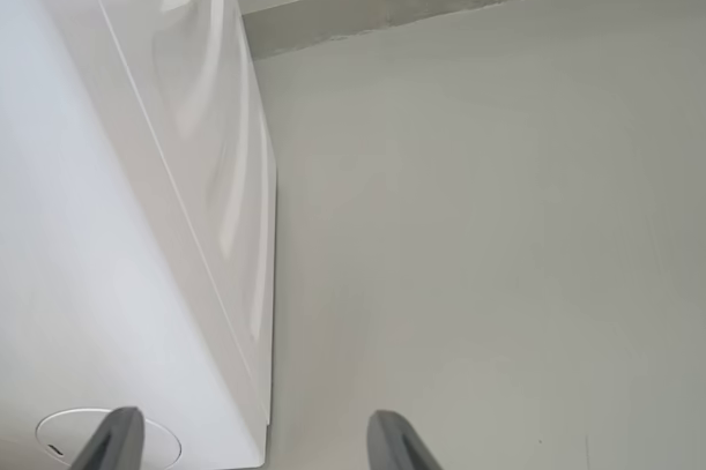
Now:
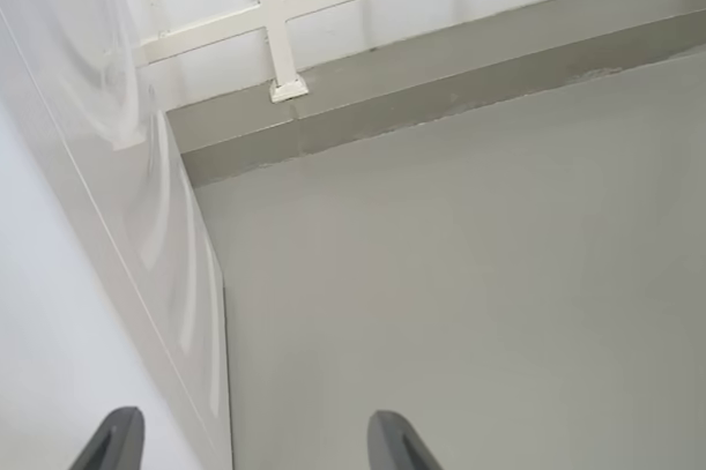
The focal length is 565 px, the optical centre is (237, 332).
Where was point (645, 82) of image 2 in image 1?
out of view
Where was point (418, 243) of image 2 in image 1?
[522, 143]
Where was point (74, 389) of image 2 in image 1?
[72, 295]
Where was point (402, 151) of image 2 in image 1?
[508, 29]
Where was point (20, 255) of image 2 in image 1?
out of view
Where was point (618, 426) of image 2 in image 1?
out of view
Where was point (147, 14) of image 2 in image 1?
out of view
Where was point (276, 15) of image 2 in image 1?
out of view
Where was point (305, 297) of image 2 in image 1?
[373, 200]
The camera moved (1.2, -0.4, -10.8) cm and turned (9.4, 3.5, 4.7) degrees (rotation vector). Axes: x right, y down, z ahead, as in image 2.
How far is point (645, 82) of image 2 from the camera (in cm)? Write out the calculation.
In image 1: out of view, so can't triangulate
Depth by eye: about 85.7 cm
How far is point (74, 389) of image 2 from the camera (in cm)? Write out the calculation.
In image 1: (72, 295)
Lens distortion: small
With the camera's turn undone = (72, 295) rotated by (-9.4, -3.5, -4.7) degrees = (34, 404)
Disparity in x = 34 - 74 = -40 px
Pixels from centre = 34 - 237 = -203 px
Depth = (focal length * move right - pixels from centre * move ahead) / disparity = (565 * 1.2 - (-203) * (-10.8)) / (-40) = (678 - 2192.4) / (-40) = -1514.4 / (-40) = 37.9 cm
